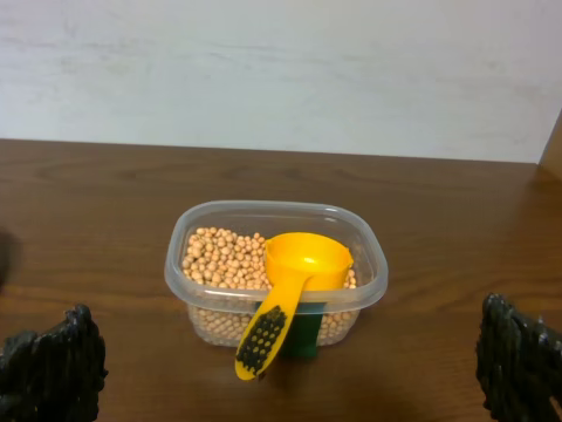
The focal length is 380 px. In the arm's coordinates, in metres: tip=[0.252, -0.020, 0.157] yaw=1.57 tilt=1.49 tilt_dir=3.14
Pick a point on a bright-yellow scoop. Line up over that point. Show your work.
Bright-yellow scoop: at (288, 285)
Spot straight below the gripper: below the image
Error right in the image ≈ 0.010 m
Error up in the image ≈ 0.125 m
Image right, in the arm's axes = (cos(yaw), sin(yaw)) = (cos(1.57), sin(1.57)) = (0.001, 1.000)
Image up, in the arm's axes = (-sin(yaw), cos(yaw)) = (-1.000, 0.001)
Move = error right × image right + error up × image up = 0.010 × (0.001, 1.000) + 0.125 × (-1.000, 0.001) = (-0.125, 0.010) m
Goal = tip + move = (0.252, -0.020) + (-0.125, 0.010) = (0.127, -0.010) m
Distance to move = √((-0.125)² + 0.010²) = 0.125 m
Lined up already (within 0.02 m)? 0.125 ≥ 0.02, so no
